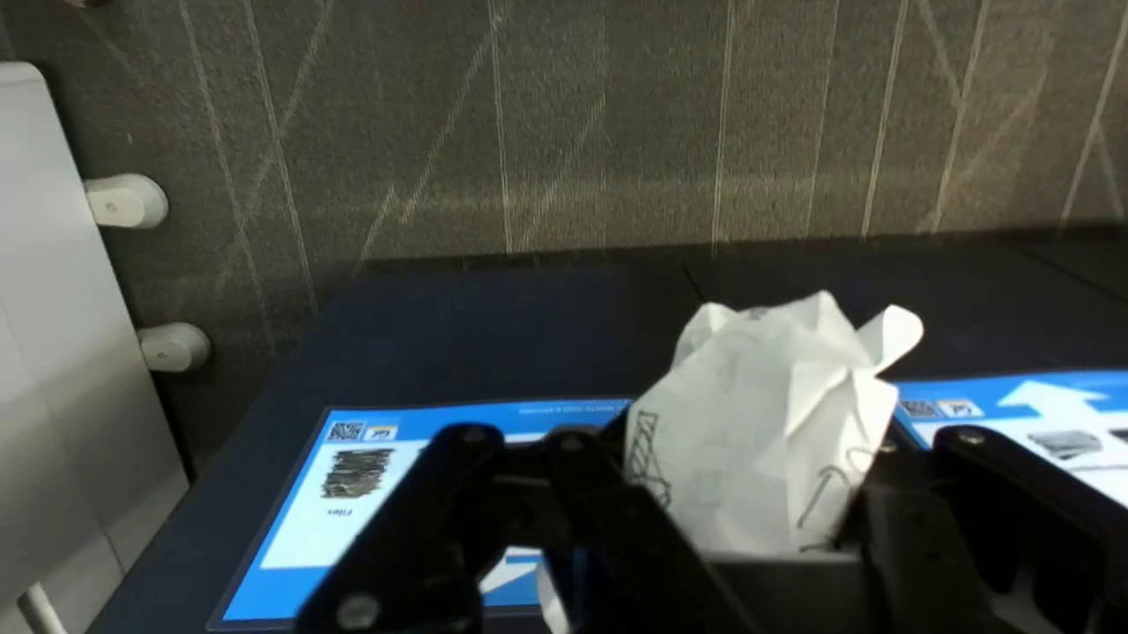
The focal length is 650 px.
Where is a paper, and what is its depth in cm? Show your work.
Position in the image: (808, 406)
Edges: (671, 369), (870, 462)
Apparent size = √((870 − 671)² + (462 − 369)²) = 220 px
Real size ≈ 4.1 cm
Distance = focal length × real size ÷ apparent size = 650 × 4.1 ÷ 220 = 12.1 cm
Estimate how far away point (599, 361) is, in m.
0.63
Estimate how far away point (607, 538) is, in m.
0.09
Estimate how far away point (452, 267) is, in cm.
96.2
